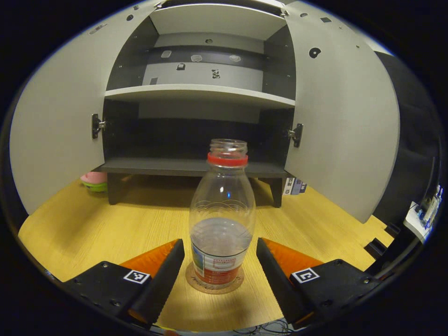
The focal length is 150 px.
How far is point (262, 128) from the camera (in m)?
0.487
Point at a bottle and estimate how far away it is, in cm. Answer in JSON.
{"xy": [223, 204], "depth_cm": 10.4}
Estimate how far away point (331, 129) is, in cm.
20.0
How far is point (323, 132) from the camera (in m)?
0.221
